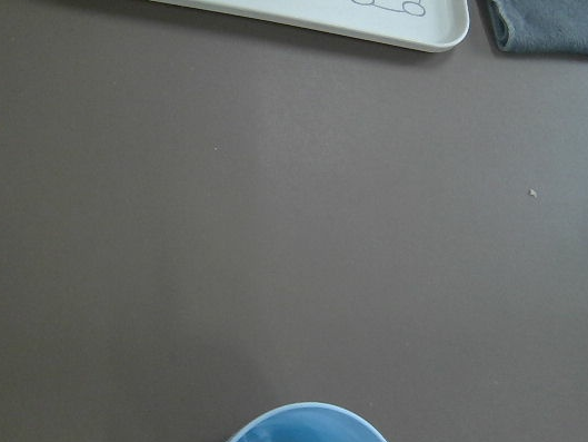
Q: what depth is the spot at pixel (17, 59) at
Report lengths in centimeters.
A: About 28.9 cm.
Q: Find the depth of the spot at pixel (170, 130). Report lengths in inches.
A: About 11.8 in.
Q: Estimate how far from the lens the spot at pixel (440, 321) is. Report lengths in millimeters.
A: About 303 mm.
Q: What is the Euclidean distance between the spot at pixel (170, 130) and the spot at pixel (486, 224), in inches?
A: About 8.1 in.
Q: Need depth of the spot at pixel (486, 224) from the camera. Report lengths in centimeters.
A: About 33.5 cm.
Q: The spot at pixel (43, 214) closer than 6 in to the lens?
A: Nope.
